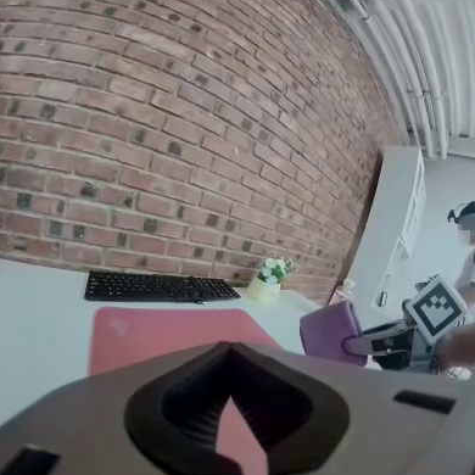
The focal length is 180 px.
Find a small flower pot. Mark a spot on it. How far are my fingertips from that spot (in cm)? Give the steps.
Where the fingertips would meet: at (242, 339), depth ~ 11.0 cm
Small flower pot: at (264, 294), depth ~ 64.7 cm
Ahead = object depth - fingertip depth = 64.7 - 11.0 = 53.7 cm
Right of the fingertips ~ 11.8 cm
Down from the fingertips ~ 8.9 cm
Total distance = sqrt(ahead**2 + right**2 + down**2) = sqrt(53.7**2 + 11.8**2 + 8.9**2) = 55.7 cm
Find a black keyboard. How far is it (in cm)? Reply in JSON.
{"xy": [105, 285], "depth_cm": 39.4}
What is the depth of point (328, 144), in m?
0.78
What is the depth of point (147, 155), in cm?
44.4
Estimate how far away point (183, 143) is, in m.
0.48
